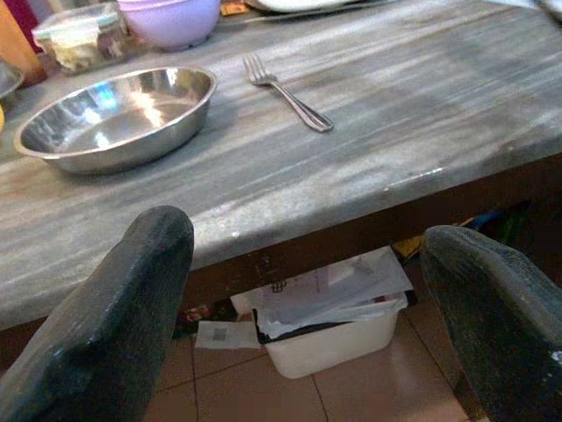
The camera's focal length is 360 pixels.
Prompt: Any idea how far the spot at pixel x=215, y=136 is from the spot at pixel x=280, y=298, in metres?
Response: The vector from the spot at pixel x=215, y=136 to the spot at pixel x=280, y=298 has a length of 0.470 m.

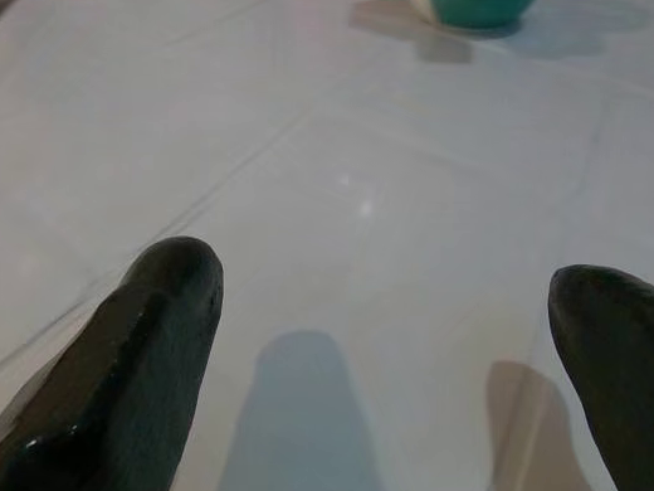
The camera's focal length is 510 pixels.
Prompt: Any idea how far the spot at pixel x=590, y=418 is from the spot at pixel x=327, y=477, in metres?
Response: The vector from the spot at pixel x=590, y=418 to the spot at pixel x=327, y=477 has a length of 0.051 m.

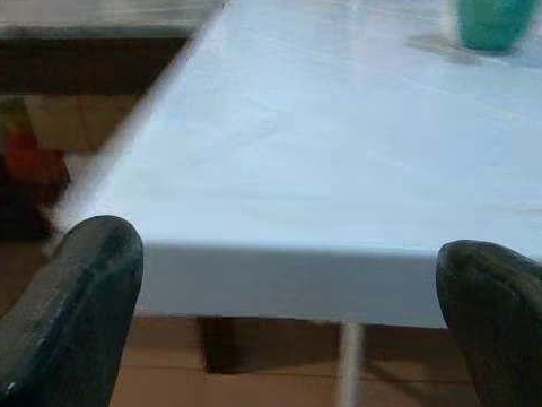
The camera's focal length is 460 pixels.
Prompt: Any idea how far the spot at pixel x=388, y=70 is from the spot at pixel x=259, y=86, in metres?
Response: The vector from the spot at pixel x=388, y=70 to the spot at pixel x=259, y=86 has a length of 0.120 m.

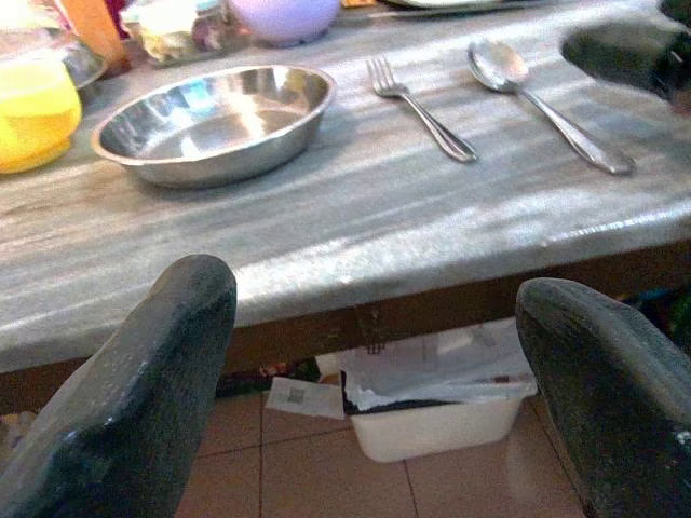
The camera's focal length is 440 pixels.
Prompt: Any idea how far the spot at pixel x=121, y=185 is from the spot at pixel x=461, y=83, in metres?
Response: The vector from the spot at pixel x=121, y=185 to the spot at pixel x=461, y=83 has a length of 0.271 m.

